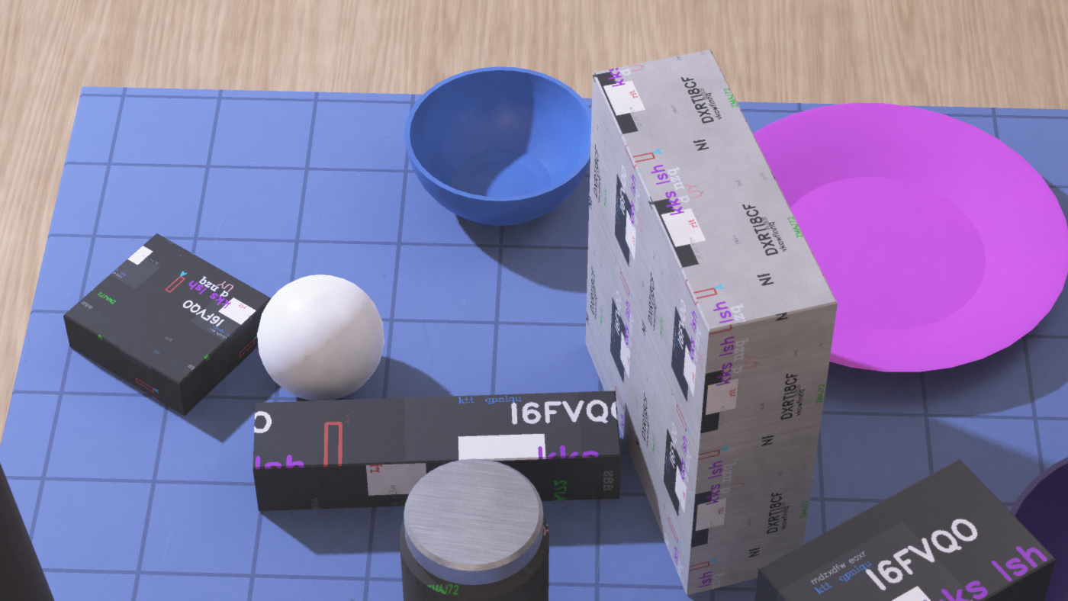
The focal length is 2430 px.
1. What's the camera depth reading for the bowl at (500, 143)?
Close to 1.42 m.
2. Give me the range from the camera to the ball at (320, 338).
Somewhere near 1.25 m.
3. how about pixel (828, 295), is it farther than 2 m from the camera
no
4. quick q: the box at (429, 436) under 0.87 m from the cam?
no
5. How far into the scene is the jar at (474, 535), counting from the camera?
Around 1.11 m.
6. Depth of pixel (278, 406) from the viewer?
That's 1.25 m.
